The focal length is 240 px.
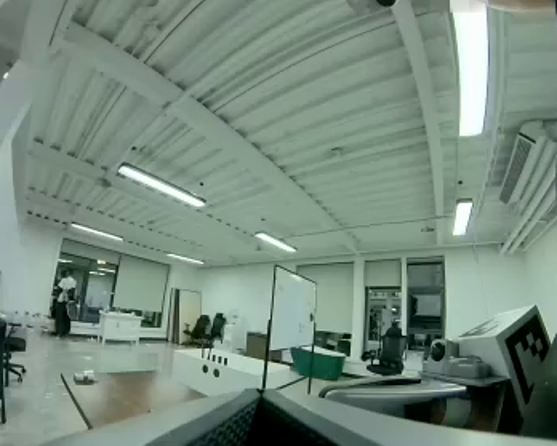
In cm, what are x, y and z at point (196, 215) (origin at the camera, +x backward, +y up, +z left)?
(-420.7, 17.4, 146.9)

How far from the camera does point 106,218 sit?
4.416 metres

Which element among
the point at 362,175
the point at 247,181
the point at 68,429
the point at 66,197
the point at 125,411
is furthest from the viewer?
the point at 66,197

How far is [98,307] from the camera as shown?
4.438 metres

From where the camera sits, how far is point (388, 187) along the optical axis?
10.165 feet

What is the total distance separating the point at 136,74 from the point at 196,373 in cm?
317.7

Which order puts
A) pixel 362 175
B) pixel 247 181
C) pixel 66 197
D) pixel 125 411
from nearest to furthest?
pixel 125 411, pixel 362 175, pixel 247 181, pixel 66 197

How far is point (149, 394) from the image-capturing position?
85.6 centimetres

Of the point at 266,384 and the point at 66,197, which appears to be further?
the point at 66,197

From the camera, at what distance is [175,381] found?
1.110 m

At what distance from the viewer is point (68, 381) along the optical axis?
2.405 ft

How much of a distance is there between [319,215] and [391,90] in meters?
2.150

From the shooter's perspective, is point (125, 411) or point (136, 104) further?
point (136, 104)

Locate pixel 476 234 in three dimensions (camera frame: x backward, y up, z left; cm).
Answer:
(-383.7, -4.9, -363.6)

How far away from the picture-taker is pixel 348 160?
8.867ft

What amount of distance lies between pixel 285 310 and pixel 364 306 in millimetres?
2889

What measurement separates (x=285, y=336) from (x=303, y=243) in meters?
2.900

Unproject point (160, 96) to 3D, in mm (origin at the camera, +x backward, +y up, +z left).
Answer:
(-1729, 1030, 891)

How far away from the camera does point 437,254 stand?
14.595ft

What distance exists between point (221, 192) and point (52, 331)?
5.256 meters

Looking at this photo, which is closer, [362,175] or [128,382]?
[128,382]

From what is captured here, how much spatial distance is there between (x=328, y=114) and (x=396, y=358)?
404.8cm

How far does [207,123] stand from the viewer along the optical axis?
2098 millimetres
